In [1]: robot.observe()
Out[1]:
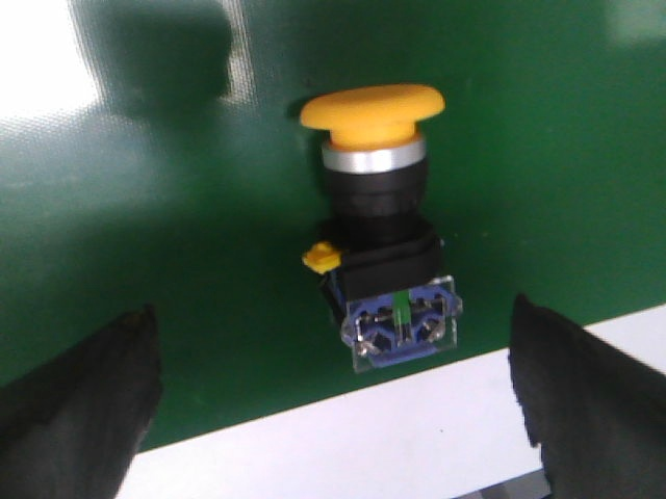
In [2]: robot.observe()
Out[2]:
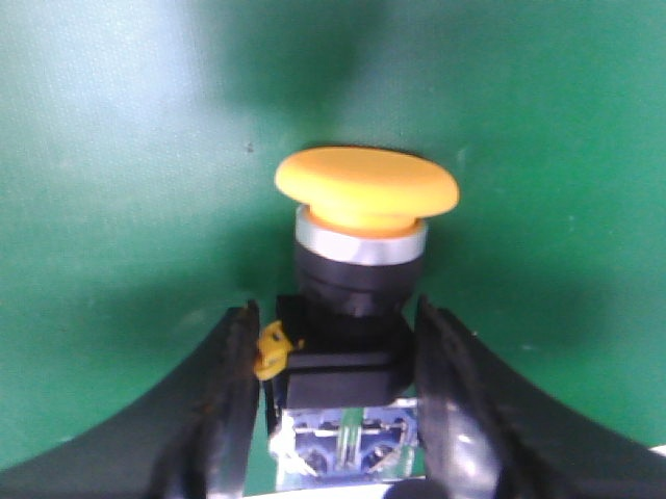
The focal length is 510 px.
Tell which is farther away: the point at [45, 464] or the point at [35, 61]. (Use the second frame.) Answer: The point at [35, 61].
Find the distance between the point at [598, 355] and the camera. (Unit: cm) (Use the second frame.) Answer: 15.2 cm.
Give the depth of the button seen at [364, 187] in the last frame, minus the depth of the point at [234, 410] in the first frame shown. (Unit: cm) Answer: -7.1 cm.
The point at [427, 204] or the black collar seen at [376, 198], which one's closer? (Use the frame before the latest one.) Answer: The black collar seen at [376, 198].
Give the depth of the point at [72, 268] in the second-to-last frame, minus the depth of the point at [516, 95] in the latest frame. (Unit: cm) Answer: 3.2 cm.
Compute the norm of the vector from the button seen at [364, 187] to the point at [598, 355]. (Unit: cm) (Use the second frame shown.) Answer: 9.5 cm.
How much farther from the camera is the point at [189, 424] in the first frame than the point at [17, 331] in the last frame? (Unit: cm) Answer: 4.2 cm.
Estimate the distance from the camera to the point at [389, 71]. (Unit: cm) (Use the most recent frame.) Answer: 11.9 cm.
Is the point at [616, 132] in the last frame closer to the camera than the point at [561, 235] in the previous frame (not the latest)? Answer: Yes.
